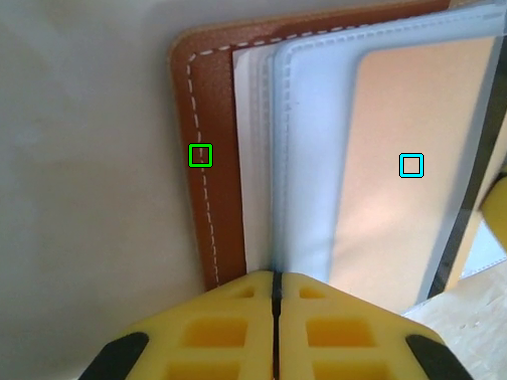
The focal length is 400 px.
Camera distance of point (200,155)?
0.070 m.

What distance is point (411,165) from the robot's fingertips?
0.044 m.

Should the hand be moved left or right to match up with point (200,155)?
Left.

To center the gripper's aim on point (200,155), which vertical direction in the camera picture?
Up.

